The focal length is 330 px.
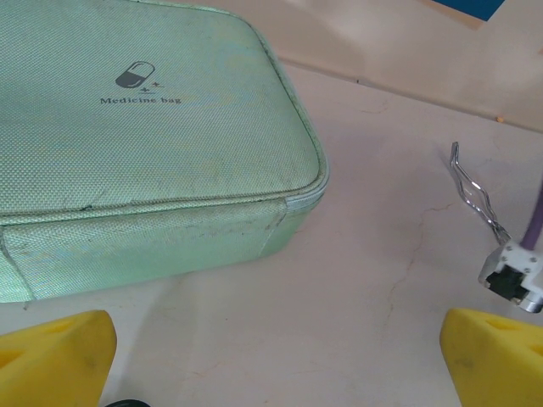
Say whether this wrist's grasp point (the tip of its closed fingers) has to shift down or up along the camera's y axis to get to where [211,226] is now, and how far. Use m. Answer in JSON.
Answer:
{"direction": "up", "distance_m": 0.020}

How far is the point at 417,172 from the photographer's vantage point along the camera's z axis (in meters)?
0.44

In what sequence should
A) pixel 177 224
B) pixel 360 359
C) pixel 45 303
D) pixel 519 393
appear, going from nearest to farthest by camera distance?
pixel 519 393 → pixel 177 224 → pixel 45 303 → pixel 360 359

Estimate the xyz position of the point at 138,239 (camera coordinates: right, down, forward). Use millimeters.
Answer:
(-77, 21, 191)

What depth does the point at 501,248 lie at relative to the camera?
0.770 ft

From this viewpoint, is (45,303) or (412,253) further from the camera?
(412,253)

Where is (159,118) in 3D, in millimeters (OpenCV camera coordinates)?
(-75, -57, 223)

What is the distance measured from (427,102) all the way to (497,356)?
632mm

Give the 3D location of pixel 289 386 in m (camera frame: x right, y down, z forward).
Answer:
(0.013, 0.132, 0.239)

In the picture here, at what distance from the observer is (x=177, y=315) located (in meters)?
0.24

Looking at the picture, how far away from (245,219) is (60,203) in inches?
4.02

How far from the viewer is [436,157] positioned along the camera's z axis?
476 millimetres

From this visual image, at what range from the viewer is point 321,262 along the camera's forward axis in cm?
31.0

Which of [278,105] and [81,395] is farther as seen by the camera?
[278,105]

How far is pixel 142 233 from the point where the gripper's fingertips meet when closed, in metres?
0.12

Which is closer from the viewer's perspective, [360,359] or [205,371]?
[205,371]

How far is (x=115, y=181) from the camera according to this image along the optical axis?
0.611 ft

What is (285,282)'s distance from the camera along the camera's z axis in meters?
0.28

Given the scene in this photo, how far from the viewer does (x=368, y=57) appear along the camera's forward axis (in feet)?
1.75

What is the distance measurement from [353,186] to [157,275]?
0.781 feet

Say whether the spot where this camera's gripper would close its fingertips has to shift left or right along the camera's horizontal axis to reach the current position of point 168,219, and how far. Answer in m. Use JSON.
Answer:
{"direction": "left", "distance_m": 0.061}

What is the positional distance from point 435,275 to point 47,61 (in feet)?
1.26

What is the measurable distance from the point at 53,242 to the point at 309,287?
19.6 cm

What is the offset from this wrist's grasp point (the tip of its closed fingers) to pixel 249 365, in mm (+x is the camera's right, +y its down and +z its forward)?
(-18, 82, 145)

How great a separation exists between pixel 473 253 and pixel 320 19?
14.79 inches

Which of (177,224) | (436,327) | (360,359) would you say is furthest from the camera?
(436,327)

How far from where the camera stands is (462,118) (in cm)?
57.8
